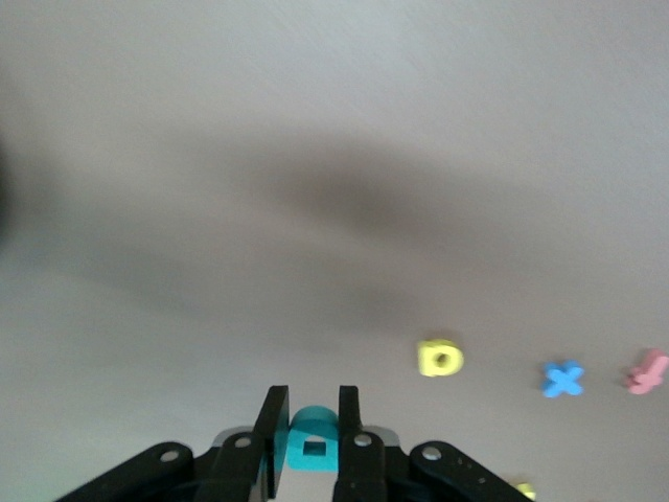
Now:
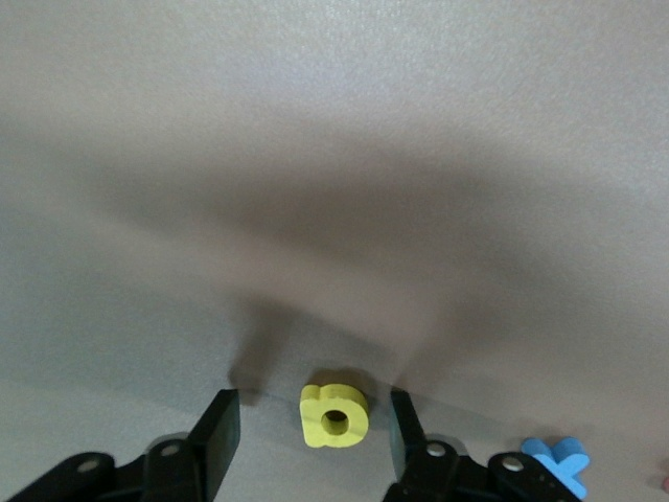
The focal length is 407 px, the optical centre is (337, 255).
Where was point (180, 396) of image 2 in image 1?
[347, 353]
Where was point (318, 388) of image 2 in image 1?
[429, 341]
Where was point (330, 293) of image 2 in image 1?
[439, 287]
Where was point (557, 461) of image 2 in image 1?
[565, 372]
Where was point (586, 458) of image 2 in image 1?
[581, 369]
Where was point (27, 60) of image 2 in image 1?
[288, 179]
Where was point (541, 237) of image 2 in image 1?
[552, 251]
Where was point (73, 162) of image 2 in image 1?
[304, 227]
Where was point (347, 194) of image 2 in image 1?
[451, 235]
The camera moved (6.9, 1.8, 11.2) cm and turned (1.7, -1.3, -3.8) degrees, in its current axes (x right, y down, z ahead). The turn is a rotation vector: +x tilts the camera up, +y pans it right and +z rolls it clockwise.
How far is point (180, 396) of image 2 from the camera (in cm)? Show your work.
Same point in image 1: (347, 353)
Lens distortion: small
Corrected for the turn = (347, 353) rotated by (-1.7, 1.3, 3.8) degrees = (349, 367)
Parallax in x = 349 - 180 = 169 px
Pixels from centre = 349 - 337 = 12 px
Depth = (focal length * move right - pixels from centre * move ahead) / parallax = (407 * 6.9 - 12 * 11.2) / 169 = (2808.3 - 134.4) / 169 = 2673.9 / 169 = 15.8 cm
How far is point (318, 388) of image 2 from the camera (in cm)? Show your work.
Same point in image 1: (429, 341)
Lens distortion: small
Corrected for the turn = (429, 341) rotated by (-1.7, 1.3, 3.8) degrees = (433, 360)
Parallax in x = 433 - 318 = 115 px
Pixels from centre = 433 - 337 = 96 px
Depth = (focal length * move right - pixels from centre * move ahead) / parallax = (407 * 6.9 - 96 * 11.2) / 115 = (2808.3 - 1075.2) / 115 = 1733.1 / 115 = 15.1 cm
